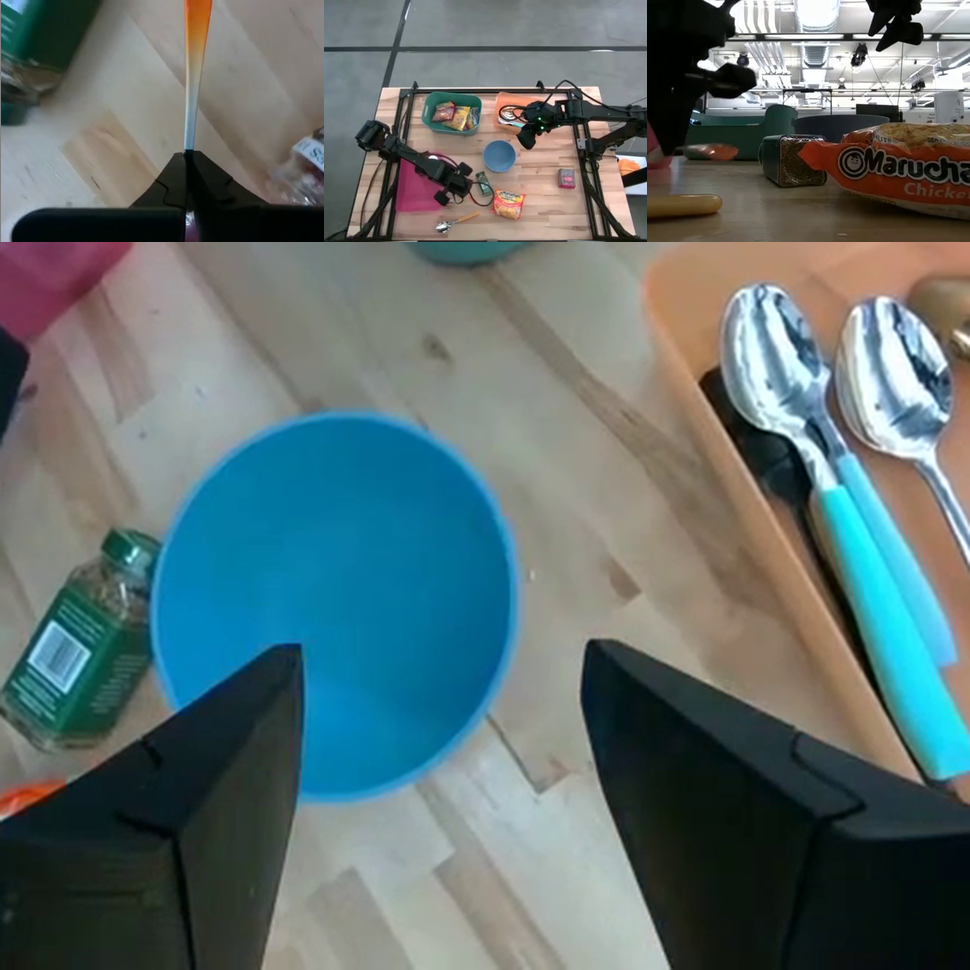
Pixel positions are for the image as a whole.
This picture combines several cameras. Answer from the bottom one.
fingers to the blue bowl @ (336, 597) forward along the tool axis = 22.3 centimetres
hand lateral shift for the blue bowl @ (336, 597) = Left: 3.5 centimetres
